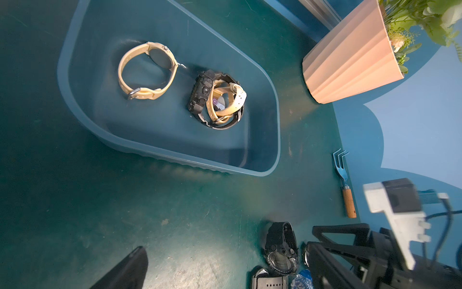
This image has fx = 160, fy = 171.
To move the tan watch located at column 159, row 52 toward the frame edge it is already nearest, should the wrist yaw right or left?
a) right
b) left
a)
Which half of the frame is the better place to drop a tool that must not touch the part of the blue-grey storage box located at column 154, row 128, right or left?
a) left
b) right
b)
